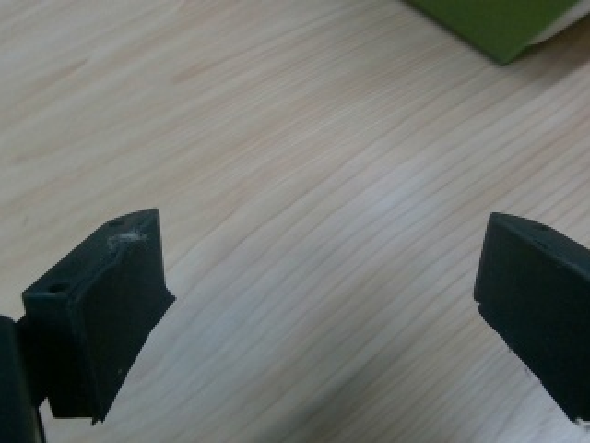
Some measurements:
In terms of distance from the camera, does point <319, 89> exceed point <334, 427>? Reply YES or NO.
YES

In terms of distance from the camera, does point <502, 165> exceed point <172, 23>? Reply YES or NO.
NO

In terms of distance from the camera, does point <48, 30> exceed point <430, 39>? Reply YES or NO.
YES

